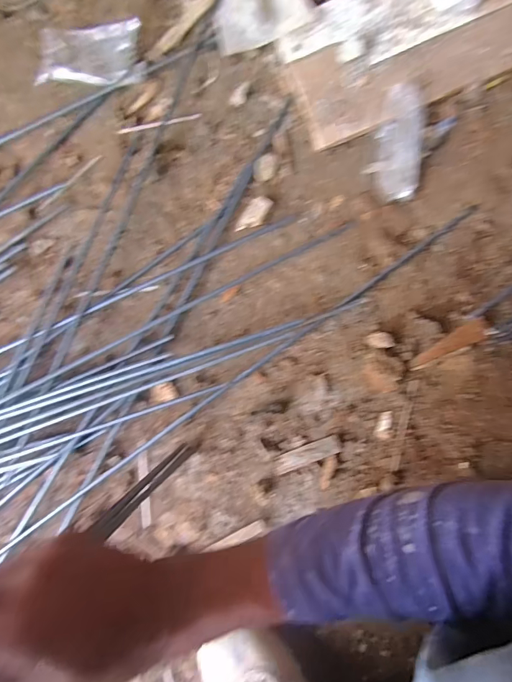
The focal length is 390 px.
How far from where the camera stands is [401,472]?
46.0 cm

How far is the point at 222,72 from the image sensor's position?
1.641 ft

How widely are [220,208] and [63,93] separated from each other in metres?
0.28

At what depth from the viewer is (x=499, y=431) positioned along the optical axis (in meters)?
0.45

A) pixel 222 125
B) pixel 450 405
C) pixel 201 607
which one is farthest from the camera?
pixel 222 125

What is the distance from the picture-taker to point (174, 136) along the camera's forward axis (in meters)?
0.52

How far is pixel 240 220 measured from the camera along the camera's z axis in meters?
0.49

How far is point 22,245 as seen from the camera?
521 millimetres

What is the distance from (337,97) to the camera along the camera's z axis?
477 mm

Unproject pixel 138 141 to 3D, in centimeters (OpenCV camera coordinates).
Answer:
(-15.3, -25.9, 50.2)

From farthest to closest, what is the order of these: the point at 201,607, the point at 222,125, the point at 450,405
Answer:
1. the point at 222,125
2. the point at 450,405
3. the point at 201,607

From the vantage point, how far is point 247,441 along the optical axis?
497mm

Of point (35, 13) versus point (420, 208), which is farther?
point (35, 13)

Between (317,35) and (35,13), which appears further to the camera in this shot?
(35,13)

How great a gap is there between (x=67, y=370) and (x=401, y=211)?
18.68 inches

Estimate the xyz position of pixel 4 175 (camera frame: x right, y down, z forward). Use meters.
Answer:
(-0.345, -0.227, 0.530)

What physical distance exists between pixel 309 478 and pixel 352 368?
148mm

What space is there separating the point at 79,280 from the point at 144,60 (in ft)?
0.98

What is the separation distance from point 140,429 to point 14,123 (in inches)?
18.13

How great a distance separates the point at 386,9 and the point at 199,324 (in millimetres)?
450

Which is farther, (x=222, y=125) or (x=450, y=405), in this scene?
(x=222, y=125)

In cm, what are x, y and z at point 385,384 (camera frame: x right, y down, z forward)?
(15.5, 5.2, 46.1)

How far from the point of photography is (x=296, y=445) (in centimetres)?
48.3
